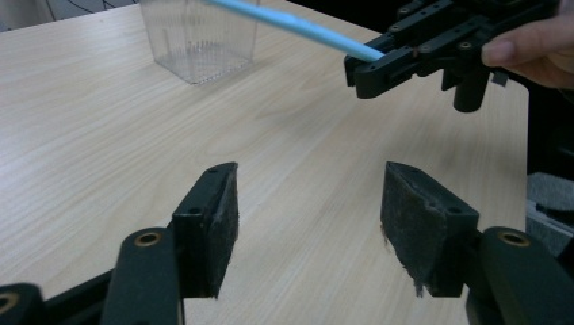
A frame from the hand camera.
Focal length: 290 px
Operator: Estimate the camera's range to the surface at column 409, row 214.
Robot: Maybe 7.7 centimeters.
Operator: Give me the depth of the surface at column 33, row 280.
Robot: It's 16.8 centimeters away.
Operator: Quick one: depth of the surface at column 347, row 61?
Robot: About 19.7 centimeters from the camera.
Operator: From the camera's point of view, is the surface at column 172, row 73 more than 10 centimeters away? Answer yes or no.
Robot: yes
